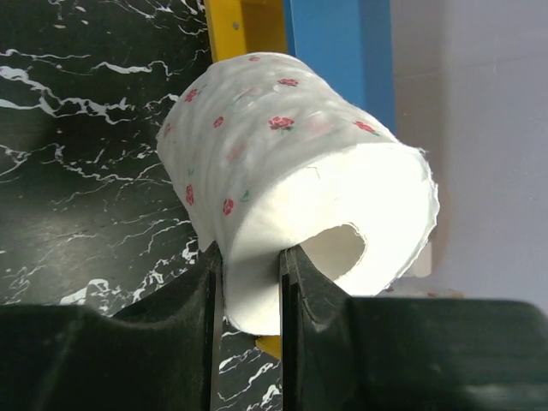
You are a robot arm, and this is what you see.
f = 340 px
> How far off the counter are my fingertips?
The tips are 26.9 cm up.
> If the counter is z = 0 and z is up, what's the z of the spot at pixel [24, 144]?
Its height is 0.0 cm.
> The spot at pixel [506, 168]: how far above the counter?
Its height is 25.0 cm.
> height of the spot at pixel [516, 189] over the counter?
It's 26.5 cm up.
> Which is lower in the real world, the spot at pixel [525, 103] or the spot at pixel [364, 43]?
It's the spot at pixel [364, 43].
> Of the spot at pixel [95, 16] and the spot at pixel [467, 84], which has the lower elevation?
It's the spot at pixel [95, 16].
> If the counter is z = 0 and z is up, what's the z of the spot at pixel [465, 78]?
It's 19.1 cm up.
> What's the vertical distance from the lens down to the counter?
It's 38.0 cm up.
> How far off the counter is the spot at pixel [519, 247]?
Its height is 27.2 cm.
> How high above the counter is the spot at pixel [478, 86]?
It's 20.9 cm up.
